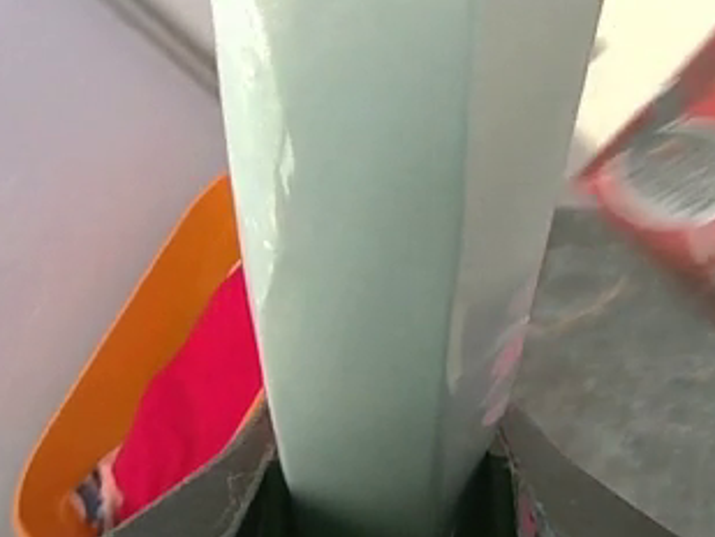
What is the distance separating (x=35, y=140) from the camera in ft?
2.715

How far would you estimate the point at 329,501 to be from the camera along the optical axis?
0.336 ft

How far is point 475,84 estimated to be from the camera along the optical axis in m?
0.074

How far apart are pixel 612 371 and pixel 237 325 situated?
12.58 inches

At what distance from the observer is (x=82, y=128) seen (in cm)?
85.0

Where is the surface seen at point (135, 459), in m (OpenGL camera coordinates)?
(-0.190, -0.164, -0.787)

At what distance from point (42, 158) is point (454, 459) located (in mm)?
798

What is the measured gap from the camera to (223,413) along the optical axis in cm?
74.6

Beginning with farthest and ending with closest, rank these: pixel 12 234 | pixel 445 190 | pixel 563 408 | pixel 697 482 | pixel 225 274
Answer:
pixel 225 274 > pixel 12 234 > pixel 563 408 > pixel 697 482 > pixel 445 190

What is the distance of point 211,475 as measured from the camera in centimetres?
10.0

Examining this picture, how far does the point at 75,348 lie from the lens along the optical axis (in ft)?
2.857

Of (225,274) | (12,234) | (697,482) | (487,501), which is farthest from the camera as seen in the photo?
(225,274)

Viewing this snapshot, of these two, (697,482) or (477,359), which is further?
(697,482)

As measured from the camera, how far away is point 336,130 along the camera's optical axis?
77 millimetres

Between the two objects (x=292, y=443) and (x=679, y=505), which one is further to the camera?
(x=679, y=505)

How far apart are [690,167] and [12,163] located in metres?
0.734

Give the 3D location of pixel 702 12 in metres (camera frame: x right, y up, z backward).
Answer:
(0.103, 0.076, -0.265)

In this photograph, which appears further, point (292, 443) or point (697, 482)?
point (697, 482)

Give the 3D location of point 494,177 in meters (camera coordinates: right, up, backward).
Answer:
(0.012, 0.008, -0.081)

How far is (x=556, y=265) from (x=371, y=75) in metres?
0.697

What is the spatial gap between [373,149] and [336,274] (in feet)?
0.045

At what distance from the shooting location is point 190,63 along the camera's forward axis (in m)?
0.889

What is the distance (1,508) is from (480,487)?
837 mm
